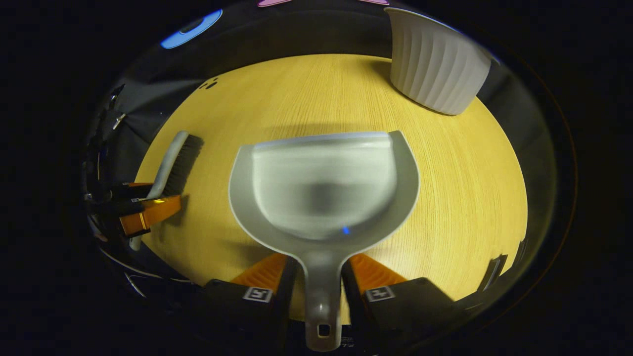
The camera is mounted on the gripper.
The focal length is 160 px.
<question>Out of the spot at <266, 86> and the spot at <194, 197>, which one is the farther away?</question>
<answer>the spot at <266, 86></answer>
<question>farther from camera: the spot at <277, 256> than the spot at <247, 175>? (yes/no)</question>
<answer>no</answer>
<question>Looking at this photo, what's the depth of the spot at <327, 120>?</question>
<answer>222 millimetres</answer>
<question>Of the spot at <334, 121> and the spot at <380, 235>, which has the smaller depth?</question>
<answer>the spot at <380, 235></answer>
